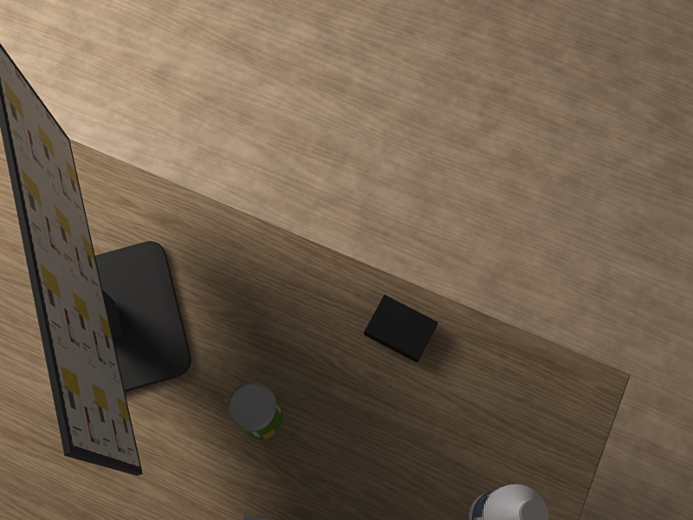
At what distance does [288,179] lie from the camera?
6.992 feet

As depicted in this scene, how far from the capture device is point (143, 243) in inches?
55.56

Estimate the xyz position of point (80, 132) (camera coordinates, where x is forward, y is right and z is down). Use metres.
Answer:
(2.173, -0.638, -0.306)

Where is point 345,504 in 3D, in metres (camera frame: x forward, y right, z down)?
(1.303, -0.002, 0.351)

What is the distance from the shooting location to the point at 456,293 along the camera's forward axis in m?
2.046

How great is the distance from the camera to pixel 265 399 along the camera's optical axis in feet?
4.023

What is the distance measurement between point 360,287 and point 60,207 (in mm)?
472

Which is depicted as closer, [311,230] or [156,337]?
[156,337]

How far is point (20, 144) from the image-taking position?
103.2cm

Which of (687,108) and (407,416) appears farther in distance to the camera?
(687,108)

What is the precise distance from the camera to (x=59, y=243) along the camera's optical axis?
1.085 meters

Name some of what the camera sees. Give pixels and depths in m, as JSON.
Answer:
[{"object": "monitor", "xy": [80, 292], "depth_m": 1.122}, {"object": "box", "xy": [400, 328], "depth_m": 1.351}]

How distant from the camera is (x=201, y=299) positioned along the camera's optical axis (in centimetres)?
139.4

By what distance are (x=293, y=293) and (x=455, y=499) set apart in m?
0.388

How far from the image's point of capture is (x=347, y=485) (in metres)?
1.311

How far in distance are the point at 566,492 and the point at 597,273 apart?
0.849 meters

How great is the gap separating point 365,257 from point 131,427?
96.2 centimetres

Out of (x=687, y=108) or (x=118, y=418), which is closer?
(x=118, y=418)
